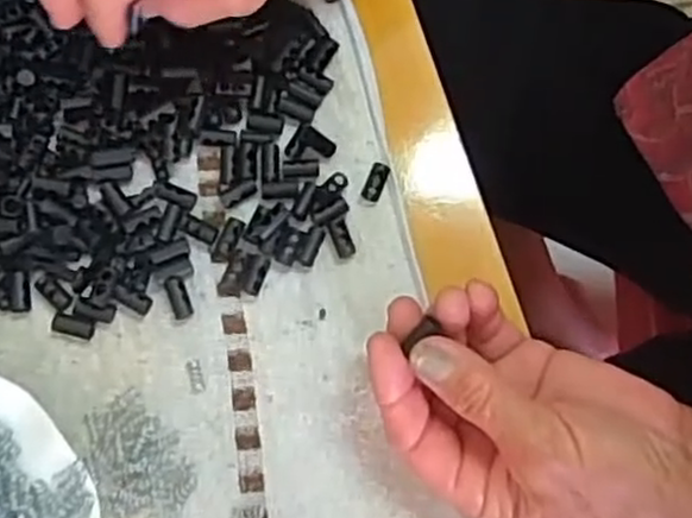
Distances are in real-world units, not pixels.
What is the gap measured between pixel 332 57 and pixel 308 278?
0.114 meters

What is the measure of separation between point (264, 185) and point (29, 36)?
0.461ft

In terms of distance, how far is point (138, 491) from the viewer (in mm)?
378

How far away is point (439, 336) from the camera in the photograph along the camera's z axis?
0.340 m

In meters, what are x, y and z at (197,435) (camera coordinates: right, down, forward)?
(-0.066, 0.076, 0.386)

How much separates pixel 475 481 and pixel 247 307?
128mm

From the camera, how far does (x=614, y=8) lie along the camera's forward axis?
49.5 centimetres

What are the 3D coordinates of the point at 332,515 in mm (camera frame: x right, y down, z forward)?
(-6, 108, 382)

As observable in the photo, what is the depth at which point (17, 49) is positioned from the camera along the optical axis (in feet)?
1.329

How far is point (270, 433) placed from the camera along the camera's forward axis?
1.271 ft

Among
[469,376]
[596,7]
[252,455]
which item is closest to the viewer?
[469,376]

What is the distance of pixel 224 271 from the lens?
0.401 m

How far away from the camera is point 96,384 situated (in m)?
0.391

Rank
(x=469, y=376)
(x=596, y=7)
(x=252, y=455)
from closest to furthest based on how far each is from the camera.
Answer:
(x=469, y=376) → (x=252, y=455) → (x=596, y=7)

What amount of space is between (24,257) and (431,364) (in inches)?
7.76

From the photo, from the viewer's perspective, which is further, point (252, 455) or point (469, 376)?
point (252, 455)

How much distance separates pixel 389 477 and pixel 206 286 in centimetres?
11.9

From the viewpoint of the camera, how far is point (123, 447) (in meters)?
0.381

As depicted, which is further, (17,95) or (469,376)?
(17,95)

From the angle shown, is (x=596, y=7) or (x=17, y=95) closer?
(x=17, y=95)

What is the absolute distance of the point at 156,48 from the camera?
1.336 ft

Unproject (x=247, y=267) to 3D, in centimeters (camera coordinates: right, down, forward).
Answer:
(-4.6, 0.3, 39.5)

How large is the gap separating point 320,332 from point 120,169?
0.124 meters
